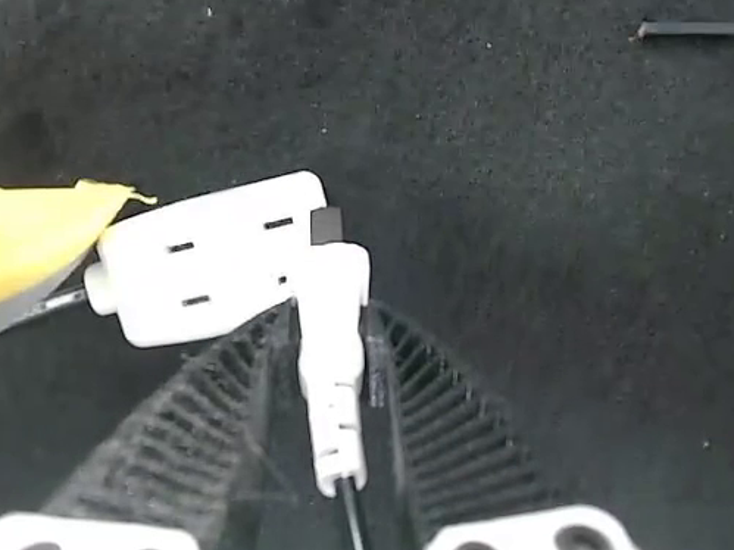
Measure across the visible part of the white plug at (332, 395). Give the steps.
True size ≈ 4.5 cm
Edges: (332, 243), (332, 496)
Size in pixels = 496 - 243 = 253 px
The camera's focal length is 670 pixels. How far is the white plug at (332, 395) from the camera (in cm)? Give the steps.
Distance = focal length × true size / size in pixels = 670 × 4.5 / 253 = 11.9 cm
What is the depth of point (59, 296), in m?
0.159
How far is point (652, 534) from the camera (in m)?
0.159
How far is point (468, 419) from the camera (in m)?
0.097
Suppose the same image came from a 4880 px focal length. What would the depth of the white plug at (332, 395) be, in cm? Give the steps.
Distance = focal length × true size / size in pixels = 4880 × 4.5 / 253 = 86.8 cm
